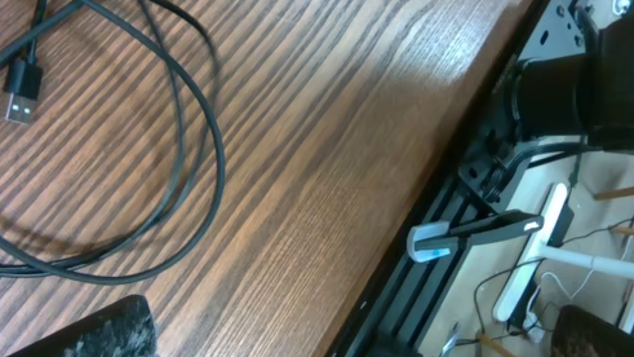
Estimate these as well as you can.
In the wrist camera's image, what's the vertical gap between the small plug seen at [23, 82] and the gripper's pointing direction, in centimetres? up 2.4 cm
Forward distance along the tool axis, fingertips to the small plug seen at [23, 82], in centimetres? 12.6 cm
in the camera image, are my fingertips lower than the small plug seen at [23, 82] yes
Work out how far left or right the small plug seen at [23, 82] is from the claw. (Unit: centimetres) left 16.0 cm
